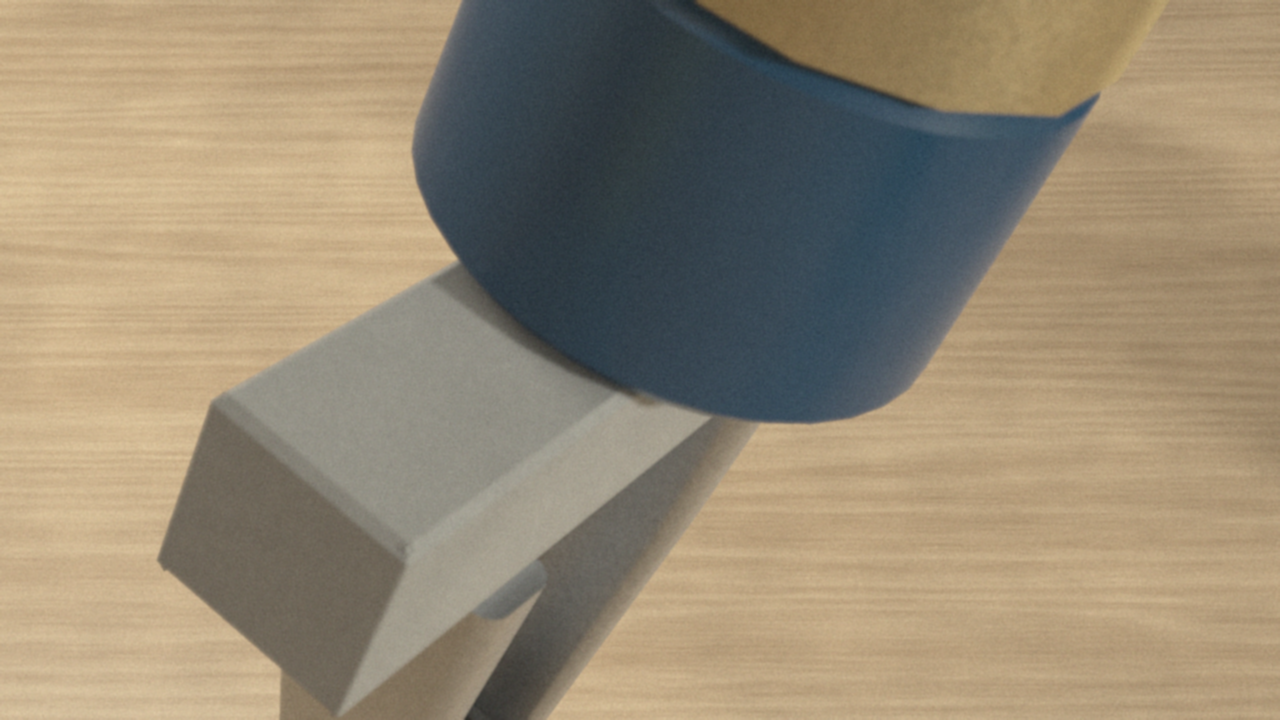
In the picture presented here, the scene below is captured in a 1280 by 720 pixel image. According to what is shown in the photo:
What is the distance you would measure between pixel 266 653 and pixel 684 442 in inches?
3.69

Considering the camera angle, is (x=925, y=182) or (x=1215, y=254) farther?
(x=1215, y=254)

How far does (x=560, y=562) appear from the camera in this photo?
0.977ft

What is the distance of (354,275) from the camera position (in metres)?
0.560

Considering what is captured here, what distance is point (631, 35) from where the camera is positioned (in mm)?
189

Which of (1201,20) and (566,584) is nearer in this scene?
(566,584)

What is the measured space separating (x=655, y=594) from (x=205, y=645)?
107 millimetres

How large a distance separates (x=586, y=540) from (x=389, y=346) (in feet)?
0.320

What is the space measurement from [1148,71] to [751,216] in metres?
0.458

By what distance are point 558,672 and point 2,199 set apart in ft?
1.146

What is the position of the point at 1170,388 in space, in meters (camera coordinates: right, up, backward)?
(0.140, -0.008, -0.521)

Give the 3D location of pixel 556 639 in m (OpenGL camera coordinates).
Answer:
(-0.013, -0.042, -0.301)

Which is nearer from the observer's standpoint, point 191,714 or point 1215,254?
point 191,714

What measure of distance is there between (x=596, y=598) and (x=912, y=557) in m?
0.200

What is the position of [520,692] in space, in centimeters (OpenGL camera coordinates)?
(-1.8, -5.1, -30.5)

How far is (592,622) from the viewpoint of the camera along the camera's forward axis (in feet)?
0.976

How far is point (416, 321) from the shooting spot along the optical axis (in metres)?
0.208

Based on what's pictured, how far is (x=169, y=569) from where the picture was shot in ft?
0.666

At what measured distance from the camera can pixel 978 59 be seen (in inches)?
7.22

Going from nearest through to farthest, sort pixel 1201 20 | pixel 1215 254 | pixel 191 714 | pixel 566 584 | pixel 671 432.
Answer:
pixel 671 432, pixel 566 584, pixel 191 714, pixel 1215 254, pixel 1201 20

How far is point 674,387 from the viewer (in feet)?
0.684

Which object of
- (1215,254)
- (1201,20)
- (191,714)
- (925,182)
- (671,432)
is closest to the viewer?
(925,182)

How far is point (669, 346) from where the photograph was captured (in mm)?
205
